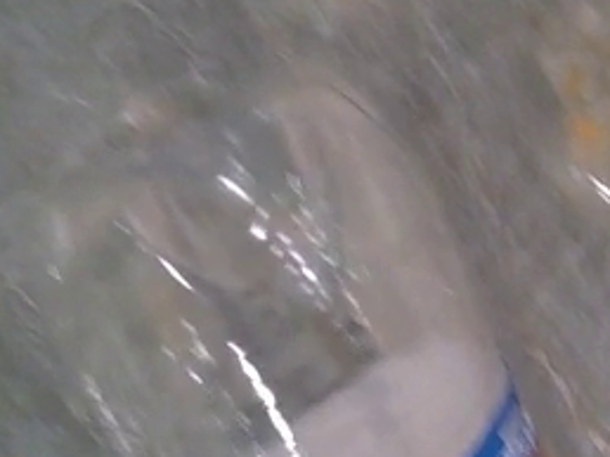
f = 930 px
<question>Checking: how far is the surface at <86, 24> from my camera right now?</question>
<answer>About 16.9 cm from the camera.</answer>
<question>What's the depth of the surface at <514, 297> in this frame?</question>
<answer>Depth: 21.2 cm.</answer>
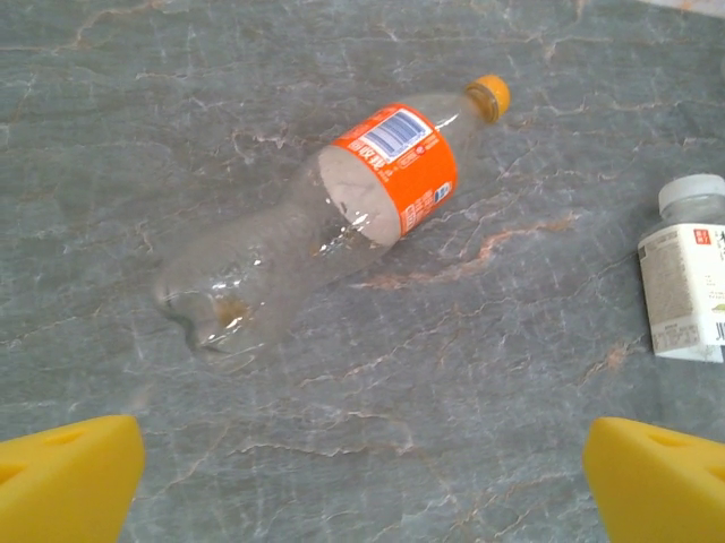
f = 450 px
<question>Checking: how far is the surface at <510, 390> from my camera right now?</question>
<answer>About 28.2 cm from the camera.</answer>
<question>What's the depth of the surface at <214, 492> in this frame?</question>
<answer>Depth: 24.0 cm.</answer>
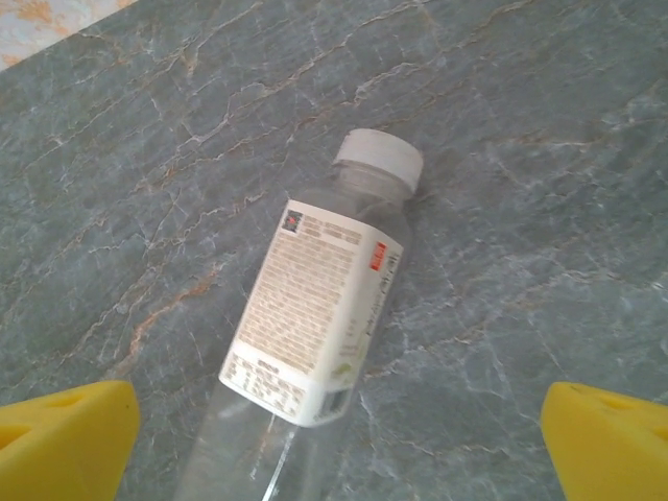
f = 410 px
<question>Checking: how far is the surface at <361, 248> from my camera right now?</question>
<answer>About 15.6 cm from the camera.</answer>
<question>What's the depth of the surface at <254, 424> in this frame?</question>
<answer>Depth: 15.8 cm.</answer>
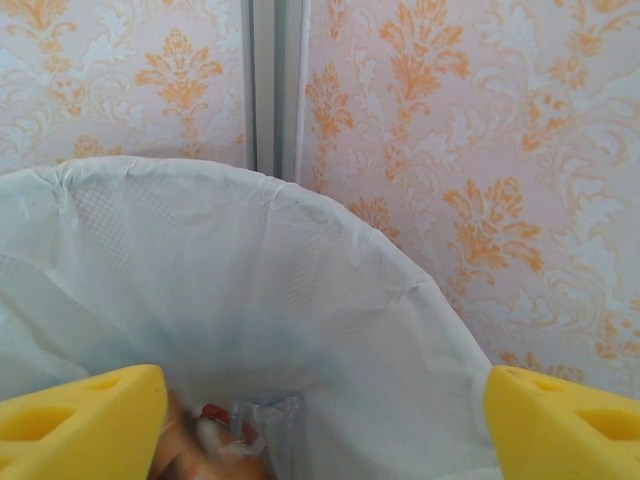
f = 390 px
<question>Checking: how far is the surface at <612, 378> from my camera right now?</question>
<answer>About 16.2 cm from the camera.</answer>
<question>What's the depth of the surface at <593, 29> in this frame?</question>
<answer>Depth: 12.8 cm.</answer>
